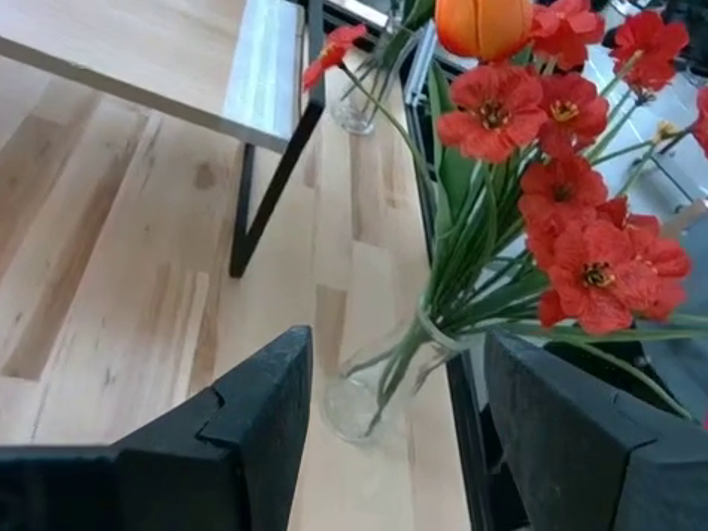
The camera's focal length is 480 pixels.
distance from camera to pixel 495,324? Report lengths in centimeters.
That's 25.9 centimeters.
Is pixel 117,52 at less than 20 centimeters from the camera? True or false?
false
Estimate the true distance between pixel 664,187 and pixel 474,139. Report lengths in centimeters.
It's about 405.7 centimeters.
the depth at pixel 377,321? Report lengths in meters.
That's 0.448 meters.
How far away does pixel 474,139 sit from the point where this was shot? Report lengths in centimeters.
Depth: 16.8 centimeters.
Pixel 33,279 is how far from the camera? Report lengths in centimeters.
Close to 33.1 centimeters.
